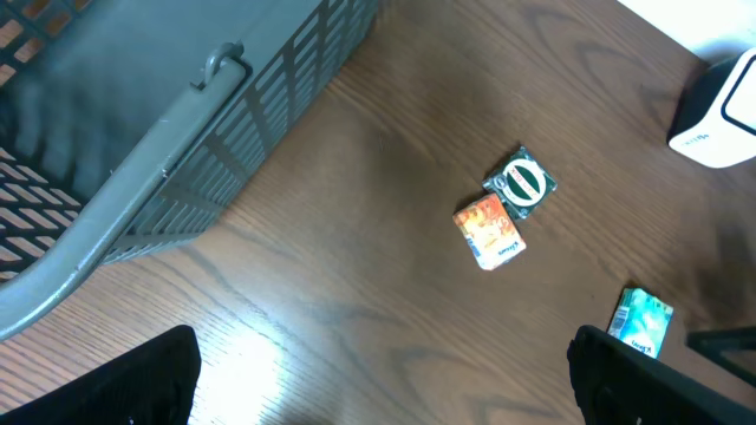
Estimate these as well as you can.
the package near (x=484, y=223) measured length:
0.076m
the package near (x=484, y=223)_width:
0.053m
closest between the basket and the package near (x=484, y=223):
the basket
